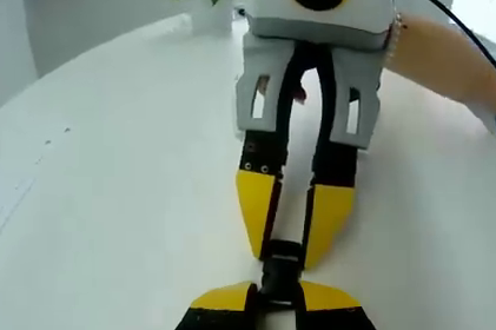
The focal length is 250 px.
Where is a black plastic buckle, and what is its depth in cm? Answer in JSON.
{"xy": [282, 268], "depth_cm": 12.4}
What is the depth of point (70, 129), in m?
0.253
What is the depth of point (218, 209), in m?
0.165
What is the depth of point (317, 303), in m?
0.086
